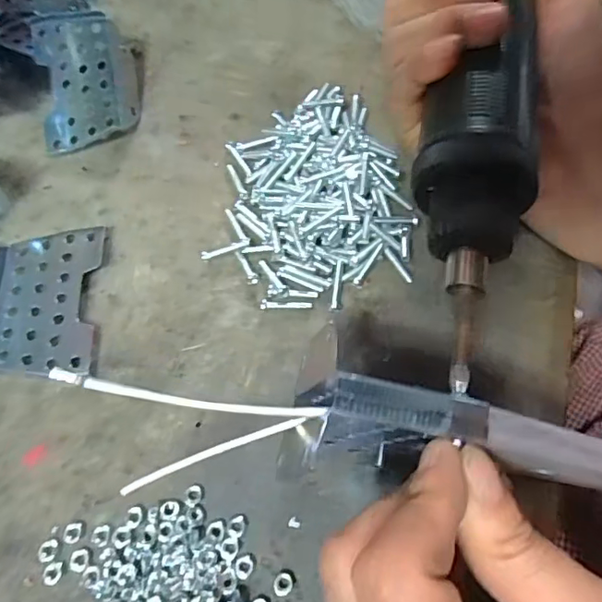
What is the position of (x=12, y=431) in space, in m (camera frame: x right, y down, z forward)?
(-0.117, 0.053, 0.229)

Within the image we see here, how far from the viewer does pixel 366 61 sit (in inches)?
11.51

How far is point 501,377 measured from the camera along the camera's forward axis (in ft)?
0.746

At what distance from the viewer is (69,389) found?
9.27 inches

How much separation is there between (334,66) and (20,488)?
254mm

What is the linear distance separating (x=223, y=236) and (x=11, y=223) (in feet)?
0.345

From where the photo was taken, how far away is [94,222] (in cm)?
26.6

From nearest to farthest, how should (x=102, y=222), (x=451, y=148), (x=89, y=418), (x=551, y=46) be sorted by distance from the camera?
(x=451, y=148) < (x=551, y=46) < (x=89, y=418) < (x=102, y=222)

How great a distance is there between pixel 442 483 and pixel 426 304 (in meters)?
0.113

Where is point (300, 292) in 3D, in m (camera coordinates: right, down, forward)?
(0.000, -0.004, 0.243)

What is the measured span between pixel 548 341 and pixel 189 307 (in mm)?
158

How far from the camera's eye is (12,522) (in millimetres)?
216

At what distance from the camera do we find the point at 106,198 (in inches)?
10.66

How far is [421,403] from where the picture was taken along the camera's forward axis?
15.2 cm

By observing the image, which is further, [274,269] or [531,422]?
[274,269]

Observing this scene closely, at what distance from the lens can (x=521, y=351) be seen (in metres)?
0.231

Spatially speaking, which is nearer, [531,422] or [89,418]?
[531,422]

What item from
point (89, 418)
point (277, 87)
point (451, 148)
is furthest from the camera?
point (277, 87)

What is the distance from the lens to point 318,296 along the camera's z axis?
24.2cm

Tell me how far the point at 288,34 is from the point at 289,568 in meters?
0.275

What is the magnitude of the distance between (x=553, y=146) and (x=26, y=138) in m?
0.259

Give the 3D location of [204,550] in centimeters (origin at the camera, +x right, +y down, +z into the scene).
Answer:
(-3.5, 9.0, 20.5)

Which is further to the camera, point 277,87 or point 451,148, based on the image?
point 277,87
